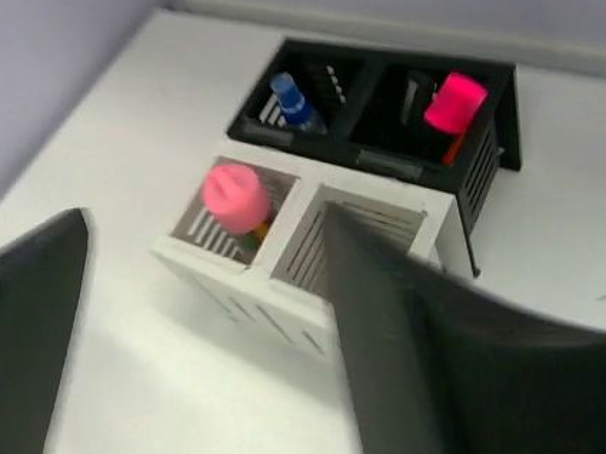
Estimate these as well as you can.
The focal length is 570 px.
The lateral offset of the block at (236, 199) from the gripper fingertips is 1.4cm right.
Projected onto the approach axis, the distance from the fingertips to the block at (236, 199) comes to 13.6cm.
